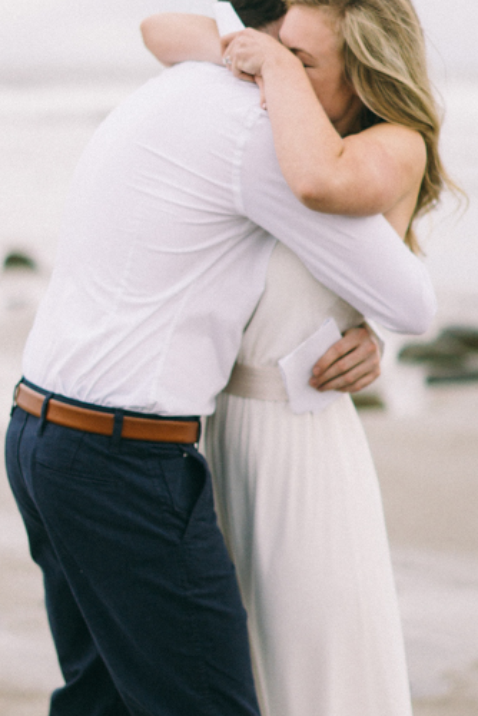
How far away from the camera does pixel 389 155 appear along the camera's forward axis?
2846 millimetres

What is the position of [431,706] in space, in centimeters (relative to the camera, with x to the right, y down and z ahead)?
(68, 122, 524)

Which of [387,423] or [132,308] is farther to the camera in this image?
[387,423]

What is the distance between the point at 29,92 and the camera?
58.4 meters

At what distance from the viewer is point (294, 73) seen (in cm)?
287

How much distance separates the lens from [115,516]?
2843 millimetres

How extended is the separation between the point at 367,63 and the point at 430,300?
1.61 ft

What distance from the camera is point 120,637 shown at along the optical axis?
2.93 meters

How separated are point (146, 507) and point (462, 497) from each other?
201 inches

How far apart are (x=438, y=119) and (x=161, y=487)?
988 mm

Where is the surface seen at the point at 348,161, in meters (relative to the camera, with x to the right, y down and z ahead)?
(0.21, -0.37, 2.78)

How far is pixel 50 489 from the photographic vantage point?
2887mm

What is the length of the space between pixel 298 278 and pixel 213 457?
45 cm

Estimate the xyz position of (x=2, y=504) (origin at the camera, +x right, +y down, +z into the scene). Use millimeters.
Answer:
(-1187, 733, 7362)

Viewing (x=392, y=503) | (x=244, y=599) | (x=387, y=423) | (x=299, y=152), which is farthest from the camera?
(x=387, y=423)

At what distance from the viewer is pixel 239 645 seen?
292cm

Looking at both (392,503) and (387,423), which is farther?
(387,423)

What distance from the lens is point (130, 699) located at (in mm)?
2967

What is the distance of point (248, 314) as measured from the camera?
9.78ft

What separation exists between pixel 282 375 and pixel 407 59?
699 millimetres

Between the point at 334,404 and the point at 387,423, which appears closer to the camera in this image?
the point at 334,404

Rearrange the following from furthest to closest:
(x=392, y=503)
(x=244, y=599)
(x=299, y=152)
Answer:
(x=392, y=503), (x=244, y=599), (x=299, y=152)

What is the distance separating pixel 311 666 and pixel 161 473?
24.0 inches
